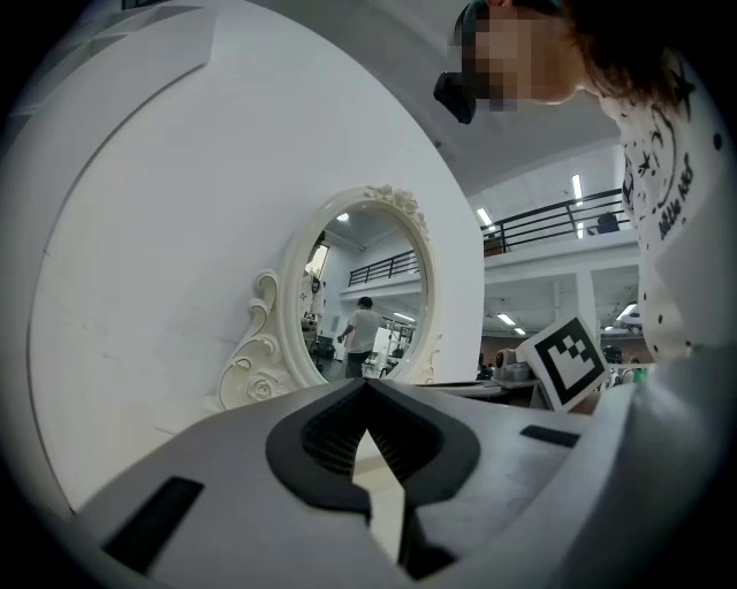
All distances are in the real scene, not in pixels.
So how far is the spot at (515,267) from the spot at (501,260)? 0.26 metres
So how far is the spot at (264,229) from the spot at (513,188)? 5.54 metres
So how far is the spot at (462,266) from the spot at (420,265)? 0.38 metres
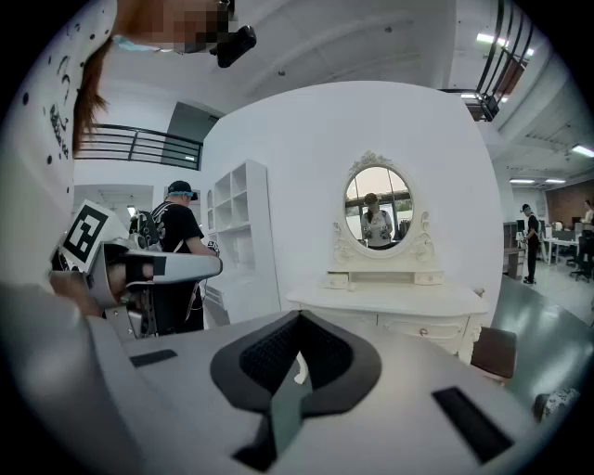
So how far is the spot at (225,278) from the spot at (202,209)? 1.27 metres
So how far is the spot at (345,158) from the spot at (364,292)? 0.94 metres
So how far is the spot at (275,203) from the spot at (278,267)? 0.65 metres
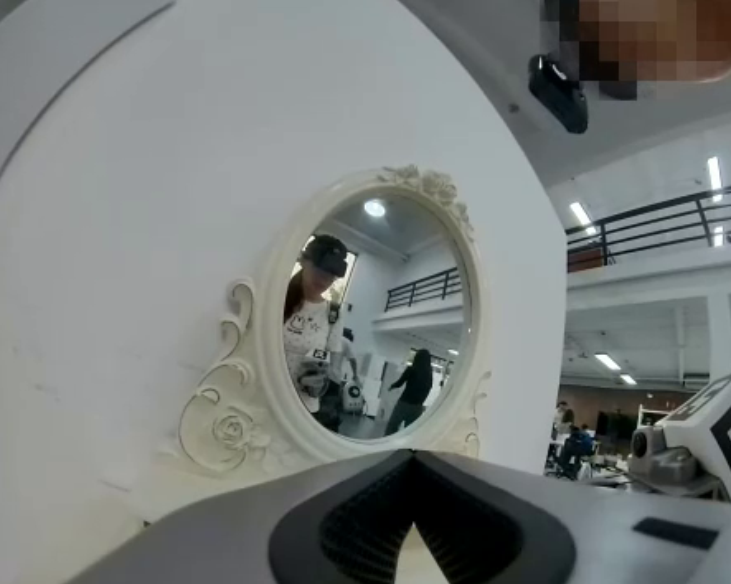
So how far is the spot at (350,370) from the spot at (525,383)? 0.62 metres
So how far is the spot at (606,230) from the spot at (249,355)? 4.27 metres
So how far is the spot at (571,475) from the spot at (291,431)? 5.72 metres
